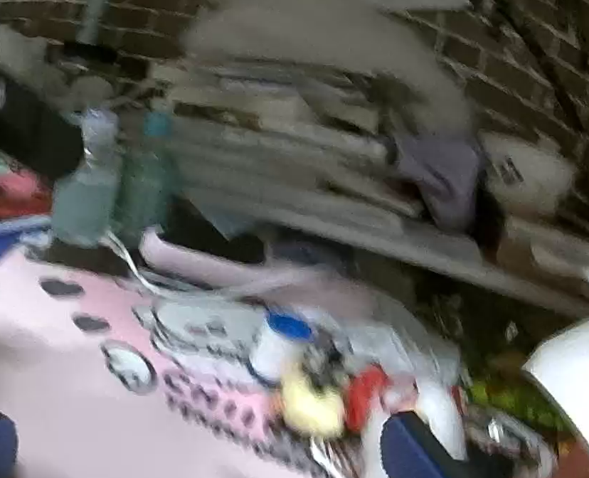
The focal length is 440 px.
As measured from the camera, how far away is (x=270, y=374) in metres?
0.234

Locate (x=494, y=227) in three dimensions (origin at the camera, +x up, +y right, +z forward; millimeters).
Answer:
(14, 185, 372)

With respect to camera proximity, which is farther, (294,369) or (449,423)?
(294,369)

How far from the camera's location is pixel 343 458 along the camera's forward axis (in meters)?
0.191

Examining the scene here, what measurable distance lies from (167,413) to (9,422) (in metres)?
0.103

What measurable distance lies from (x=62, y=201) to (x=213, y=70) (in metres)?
0.203

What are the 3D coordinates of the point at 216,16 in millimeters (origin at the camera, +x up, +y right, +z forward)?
(281, -83, 491)

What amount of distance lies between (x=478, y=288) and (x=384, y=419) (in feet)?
0.901

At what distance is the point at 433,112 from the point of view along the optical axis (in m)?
0.488

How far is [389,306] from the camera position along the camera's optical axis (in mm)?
376

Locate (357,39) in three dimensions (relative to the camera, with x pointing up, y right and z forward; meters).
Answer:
(0.239, 0.085, 0.486)

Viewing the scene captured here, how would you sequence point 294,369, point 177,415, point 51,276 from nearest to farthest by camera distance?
1. point 177,415
2. point 294,369
3. point 51,276

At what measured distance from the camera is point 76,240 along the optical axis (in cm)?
30.5

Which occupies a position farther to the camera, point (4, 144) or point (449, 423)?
point (449, 423)

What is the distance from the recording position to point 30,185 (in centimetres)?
32.9

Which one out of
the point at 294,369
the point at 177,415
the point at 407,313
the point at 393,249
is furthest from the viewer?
the point at 407,313

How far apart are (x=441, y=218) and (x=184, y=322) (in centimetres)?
27.3

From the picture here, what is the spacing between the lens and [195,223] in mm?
325

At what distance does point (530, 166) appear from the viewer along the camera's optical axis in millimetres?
359

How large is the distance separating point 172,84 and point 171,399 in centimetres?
37.3

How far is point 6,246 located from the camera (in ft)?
0.863

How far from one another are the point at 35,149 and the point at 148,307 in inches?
7.23

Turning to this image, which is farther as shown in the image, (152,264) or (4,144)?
(152,264)
